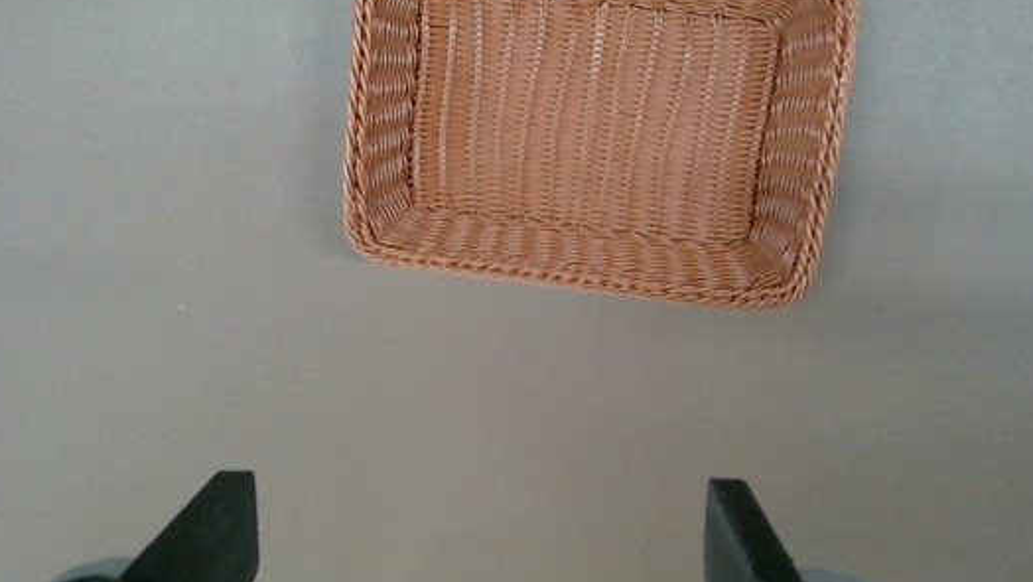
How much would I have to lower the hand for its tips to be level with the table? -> 453 millimetres
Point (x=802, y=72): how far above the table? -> 31 millimetres
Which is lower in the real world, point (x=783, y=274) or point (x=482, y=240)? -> point (x=482, y=240)
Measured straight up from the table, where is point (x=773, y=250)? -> 29 millimetres
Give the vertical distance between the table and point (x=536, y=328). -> 0 millimetres
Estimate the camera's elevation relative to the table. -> 603 millimetres
